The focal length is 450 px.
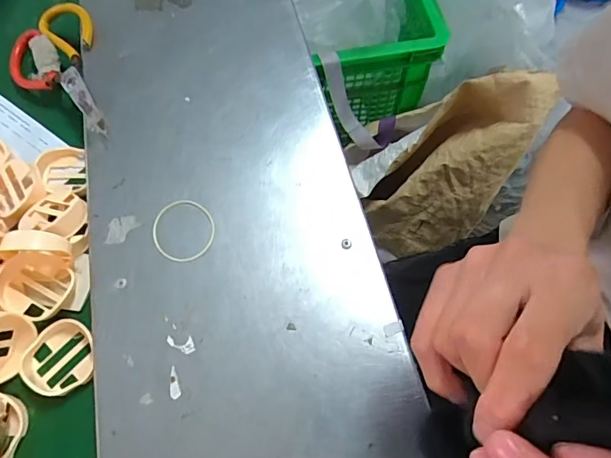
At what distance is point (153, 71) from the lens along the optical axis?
463mm

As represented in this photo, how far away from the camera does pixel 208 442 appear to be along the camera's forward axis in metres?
0.324

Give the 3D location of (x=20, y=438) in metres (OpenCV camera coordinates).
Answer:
(-0.217, 0.160, 0.344)

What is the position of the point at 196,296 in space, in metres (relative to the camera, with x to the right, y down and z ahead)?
(-0.089, 0.055, 0.370)

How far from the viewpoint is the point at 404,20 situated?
34.64 inches

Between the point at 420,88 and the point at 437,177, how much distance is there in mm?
223

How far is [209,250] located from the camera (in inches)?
15.15

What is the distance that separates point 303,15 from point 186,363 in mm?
488

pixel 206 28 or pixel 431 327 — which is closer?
pixel 431 327

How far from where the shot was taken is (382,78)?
2.587 feet

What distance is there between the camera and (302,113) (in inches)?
17.78

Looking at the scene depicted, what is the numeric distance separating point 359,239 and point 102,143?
25.8cm

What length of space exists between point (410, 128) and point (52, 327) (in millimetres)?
644

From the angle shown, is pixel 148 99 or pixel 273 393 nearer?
pixel 273 393

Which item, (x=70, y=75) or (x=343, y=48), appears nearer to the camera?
(x=70, y=75)

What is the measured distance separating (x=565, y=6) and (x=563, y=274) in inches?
64.81

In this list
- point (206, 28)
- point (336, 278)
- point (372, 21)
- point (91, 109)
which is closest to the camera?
point (336, 278)

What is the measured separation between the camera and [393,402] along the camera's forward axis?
0.333 metres

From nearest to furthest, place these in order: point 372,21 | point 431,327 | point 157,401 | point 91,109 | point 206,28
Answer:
point 431,327
point 157,401
point 91,109
point 206,28
point 372,21

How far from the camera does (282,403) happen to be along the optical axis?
1.100ft

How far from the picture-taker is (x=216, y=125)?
0.444m

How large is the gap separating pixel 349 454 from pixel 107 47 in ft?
1.505

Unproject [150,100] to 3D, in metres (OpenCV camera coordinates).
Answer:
(-0.155, -0.128, 0.450)
